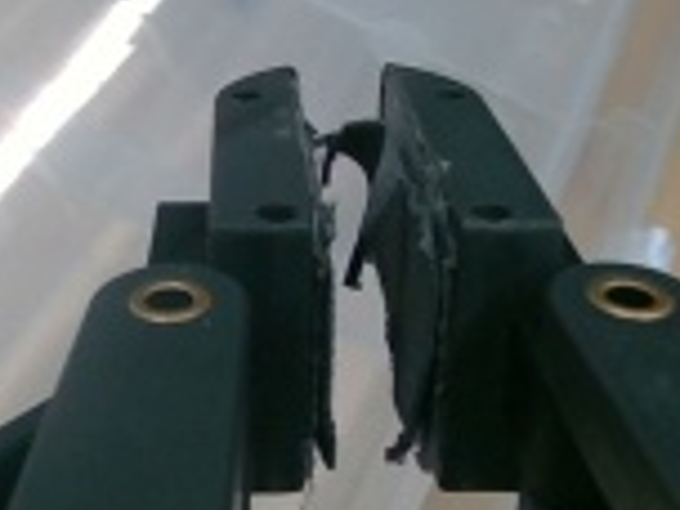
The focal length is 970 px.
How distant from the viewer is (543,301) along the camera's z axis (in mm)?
76

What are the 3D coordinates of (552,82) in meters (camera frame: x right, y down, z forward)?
(0.086, -0.071, 0.397)

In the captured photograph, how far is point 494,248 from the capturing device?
0.274ft

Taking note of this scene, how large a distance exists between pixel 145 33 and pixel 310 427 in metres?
0.311

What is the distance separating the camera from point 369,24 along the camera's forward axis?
1.295ft

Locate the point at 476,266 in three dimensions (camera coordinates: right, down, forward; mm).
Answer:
(11, 1, 84)

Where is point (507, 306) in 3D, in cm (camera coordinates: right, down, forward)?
(1.4, 0.4, 8.4)

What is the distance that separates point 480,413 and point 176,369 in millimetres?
30

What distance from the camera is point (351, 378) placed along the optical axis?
0.316 meters

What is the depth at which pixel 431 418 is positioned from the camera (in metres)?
0.091

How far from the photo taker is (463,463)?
88mm

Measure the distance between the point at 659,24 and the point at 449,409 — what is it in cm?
38.1

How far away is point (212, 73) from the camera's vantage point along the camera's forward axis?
36.8 centimetres

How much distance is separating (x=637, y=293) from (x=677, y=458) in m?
0.021

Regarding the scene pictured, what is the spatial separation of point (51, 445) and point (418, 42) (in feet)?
1.156

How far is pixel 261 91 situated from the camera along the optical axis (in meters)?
0.118

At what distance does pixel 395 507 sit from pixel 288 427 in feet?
0.738

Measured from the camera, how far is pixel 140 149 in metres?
0.344
